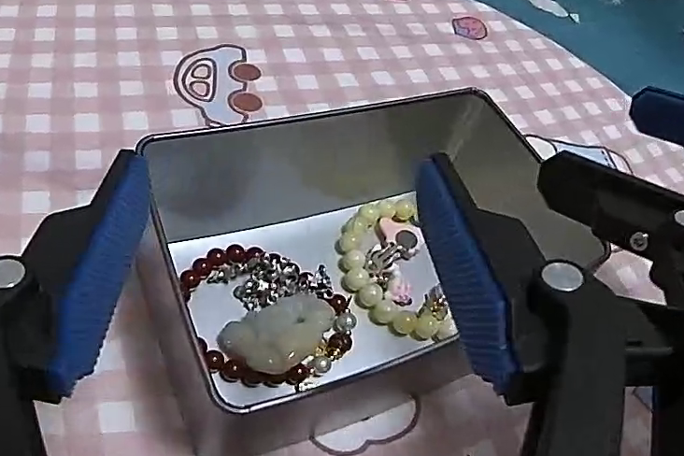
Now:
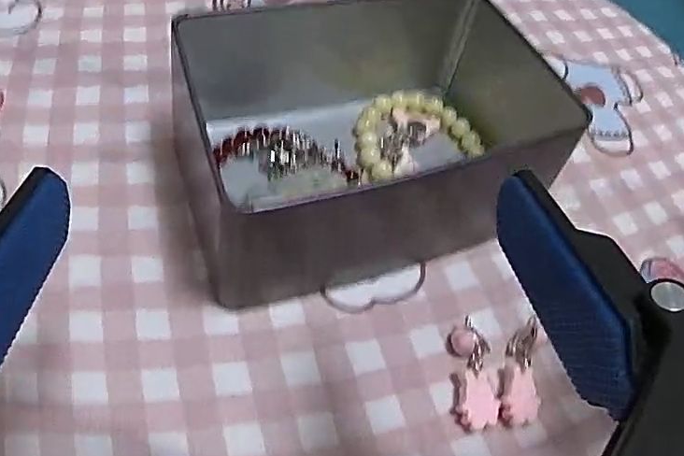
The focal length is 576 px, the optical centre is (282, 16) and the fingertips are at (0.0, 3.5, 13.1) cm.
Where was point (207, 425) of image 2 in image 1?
out of view
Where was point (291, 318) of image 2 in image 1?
out of view
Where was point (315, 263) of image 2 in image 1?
[301, 410]
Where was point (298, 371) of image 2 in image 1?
out of view
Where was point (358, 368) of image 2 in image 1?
out of view
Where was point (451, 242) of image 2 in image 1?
[448, 373]
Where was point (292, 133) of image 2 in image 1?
[272, 256]
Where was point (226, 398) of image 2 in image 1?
out of view
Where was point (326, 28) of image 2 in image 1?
[314, 142]
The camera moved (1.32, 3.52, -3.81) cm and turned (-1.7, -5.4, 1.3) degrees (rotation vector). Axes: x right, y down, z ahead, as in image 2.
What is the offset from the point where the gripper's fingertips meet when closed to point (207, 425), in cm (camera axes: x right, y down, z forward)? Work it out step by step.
In image 1: out of view, so can't triangulate
Depth ≈ 15.1 cm
Right of the camera ≈ -2.4 cm
Down from the camera ≈ 13.3 cm
From the fingertips = (right, down, depth) - fingertips = (-2.4, 13.3, 15.1) - (0.0, 3.5, 13.1) = (-2.4, 9.8, 2.0) cm
Between the fingers? no
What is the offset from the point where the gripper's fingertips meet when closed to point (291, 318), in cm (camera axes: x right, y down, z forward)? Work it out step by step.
In image 1: out of view, so can't triangulate
Depth ≈ 18.9 cm
Right of the camera ≈ 0.3 cm
Down from the camera ≈ 11.0 cm
From the fingertips = (right, down, depth) - fingertips = (0.3, 11.0, 18.9) - (0.0, 3.5, 13.1) = (0.3, 7.5, 5.8) cm
Between the fingers? no
